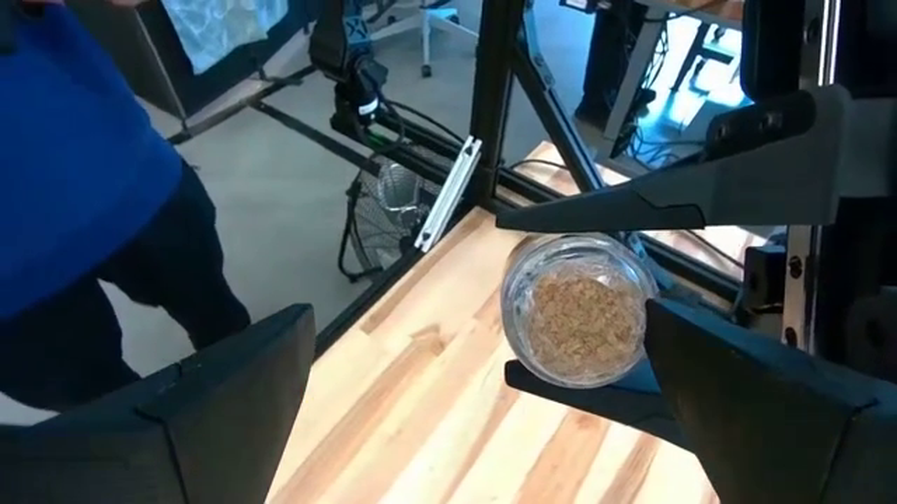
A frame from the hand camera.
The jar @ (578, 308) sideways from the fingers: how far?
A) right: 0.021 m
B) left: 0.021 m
A
